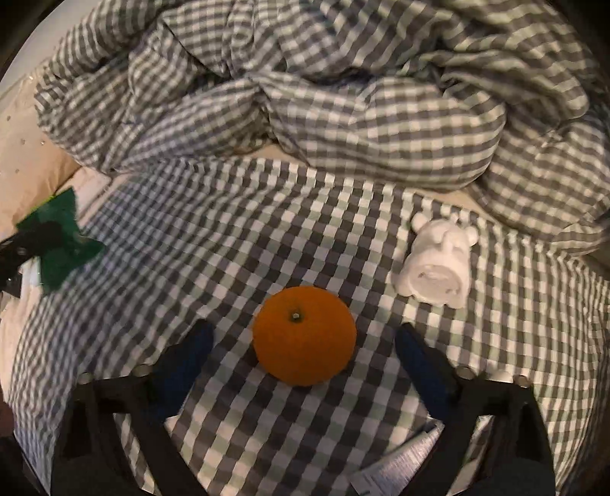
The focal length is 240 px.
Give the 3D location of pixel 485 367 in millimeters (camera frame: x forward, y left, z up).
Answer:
(111, -122, -75)

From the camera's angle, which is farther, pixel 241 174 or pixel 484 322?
pixel 241 174

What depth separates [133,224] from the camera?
222 mm

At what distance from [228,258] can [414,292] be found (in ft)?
0.455

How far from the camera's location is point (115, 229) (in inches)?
8.59

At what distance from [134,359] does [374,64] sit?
1.039ft

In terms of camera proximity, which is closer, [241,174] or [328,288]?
[328,288]

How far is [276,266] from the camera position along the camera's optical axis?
0.172 meters

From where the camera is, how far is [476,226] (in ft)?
0.543

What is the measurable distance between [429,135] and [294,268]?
159mm

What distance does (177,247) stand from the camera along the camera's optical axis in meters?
0.194

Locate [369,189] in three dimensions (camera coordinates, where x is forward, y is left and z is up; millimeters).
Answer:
(203, -58, 61)

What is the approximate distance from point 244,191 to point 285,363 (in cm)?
17.1

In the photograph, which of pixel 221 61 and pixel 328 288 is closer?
pixel 328 288

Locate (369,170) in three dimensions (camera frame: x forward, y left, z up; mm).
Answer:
(204, -60, 79)

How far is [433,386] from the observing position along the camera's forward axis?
0.069m

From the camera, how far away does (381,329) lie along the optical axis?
140 millimetres

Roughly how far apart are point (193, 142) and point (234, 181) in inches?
3.39

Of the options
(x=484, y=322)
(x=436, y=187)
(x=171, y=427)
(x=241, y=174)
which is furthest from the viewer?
(x=241, y=174)

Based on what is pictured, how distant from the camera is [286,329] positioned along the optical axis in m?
0.108

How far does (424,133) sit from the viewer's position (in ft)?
0.535

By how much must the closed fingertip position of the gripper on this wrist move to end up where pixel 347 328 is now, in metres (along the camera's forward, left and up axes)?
(-0.016, -0.020, 0.000)

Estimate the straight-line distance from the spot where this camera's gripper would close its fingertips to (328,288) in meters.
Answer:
0.037

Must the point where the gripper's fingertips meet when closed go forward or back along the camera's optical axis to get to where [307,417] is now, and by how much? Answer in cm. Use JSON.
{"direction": "back", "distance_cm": 1.9}

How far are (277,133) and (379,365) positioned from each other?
9.55 inches

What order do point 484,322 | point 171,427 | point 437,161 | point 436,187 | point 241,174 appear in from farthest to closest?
point 241,174 → point 436,187 → point 437,161 → point 484,322 → point 171,427

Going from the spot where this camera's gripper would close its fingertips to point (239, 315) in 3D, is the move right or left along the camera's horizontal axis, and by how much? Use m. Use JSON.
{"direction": "left", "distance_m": 0.045}
